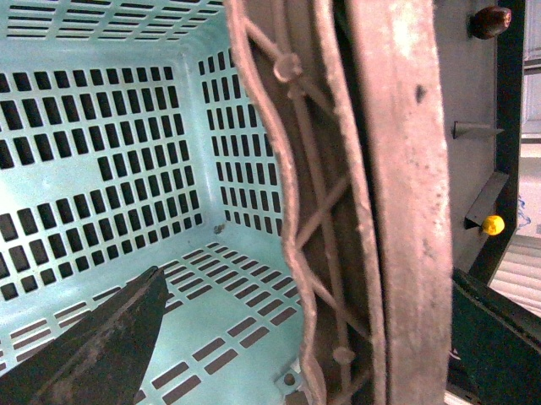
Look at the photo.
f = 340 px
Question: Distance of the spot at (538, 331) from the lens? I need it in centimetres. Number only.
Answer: 7.1

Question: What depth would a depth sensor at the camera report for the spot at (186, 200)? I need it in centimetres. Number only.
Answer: 36.5

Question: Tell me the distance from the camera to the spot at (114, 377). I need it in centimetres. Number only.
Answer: 7.4

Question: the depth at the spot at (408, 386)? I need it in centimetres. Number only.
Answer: 7.3

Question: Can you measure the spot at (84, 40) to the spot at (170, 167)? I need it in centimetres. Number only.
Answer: 13.1

